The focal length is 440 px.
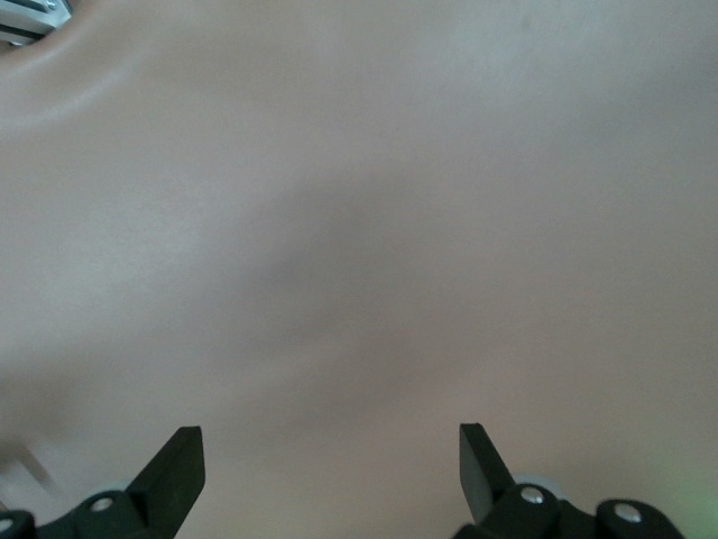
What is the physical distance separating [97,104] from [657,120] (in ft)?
1.960

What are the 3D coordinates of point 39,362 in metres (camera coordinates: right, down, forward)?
(-0.454, 0.128, 0.606)

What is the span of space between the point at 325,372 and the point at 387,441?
13.4 centimetres

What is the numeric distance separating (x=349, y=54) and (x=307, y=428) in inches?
18.52

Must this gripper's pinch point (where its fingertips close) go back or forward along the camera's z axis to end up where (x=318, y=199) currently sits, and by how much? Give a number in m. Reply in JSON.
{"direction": "forward", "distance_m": 0.334}

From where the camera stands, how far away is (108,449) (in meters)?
0.648

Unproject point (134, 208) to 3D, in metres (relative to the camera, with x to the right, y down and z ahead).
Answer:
(-0.273, -0.075, 0.517)

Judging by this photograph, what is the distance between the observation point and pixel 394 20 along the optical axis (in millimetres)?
429

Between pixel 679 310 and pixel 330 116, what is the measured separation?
451mm

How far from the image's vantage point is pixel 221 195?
1.662ft

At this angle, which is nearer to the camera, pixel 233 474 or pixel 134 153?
pixel 134 153

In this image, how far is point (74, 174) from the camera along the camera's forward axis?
0.511 metres

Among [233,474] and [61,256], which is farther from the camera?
[233,474]

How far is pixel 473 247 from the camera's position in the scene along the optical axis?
1.628ft

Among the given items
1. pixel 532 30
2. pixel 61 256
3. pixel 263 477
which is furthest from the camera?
pixel 263 477

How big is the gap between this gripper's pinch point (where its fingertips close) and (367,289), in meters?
0.366

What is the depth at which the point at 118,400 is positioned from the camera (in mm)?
615

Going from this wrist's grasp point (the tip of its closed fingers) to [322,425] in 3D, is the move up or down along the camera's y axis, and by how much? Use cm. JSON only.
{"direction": "down", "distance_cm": 15.2}

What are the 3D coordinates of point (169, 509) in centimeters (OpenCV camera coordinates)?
(-5.5, 6.8, 12.3)

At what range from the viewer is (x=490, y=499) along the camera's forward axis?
0.113m

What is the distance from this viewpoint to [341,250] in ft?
1.691

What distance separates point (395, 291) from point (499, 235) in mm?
137

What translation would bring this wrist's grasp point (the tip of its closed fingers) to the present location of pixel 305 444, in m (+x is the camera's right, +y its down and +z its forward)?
(-0.068, 0.183, 0.445)

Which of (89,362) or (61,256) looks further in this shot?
(89,362)

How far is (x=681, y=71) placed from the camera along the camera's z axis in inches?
16.32

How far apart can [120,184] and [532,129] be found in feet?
1.536

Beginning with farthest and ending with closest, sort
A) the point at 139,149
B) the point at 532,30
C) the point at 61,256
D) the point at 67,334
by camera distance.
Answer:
the point at 67,334, the point at 61,256, the point at 139,149, the point at 532,30
